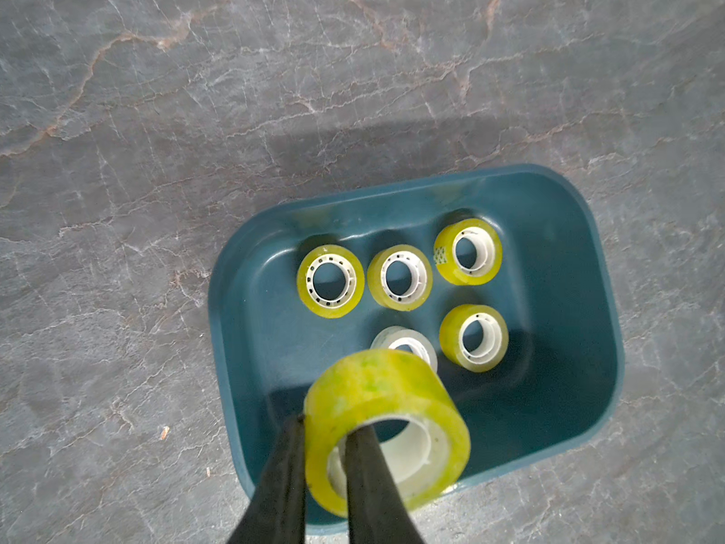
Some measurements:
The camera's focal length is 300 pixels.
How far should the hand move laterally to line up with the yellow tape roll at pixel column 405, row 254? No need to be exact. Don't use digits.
Six centimetres right.
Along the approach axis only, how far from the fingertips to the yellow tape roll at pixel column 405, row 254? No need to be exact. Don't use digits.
Fifteen centimetres.
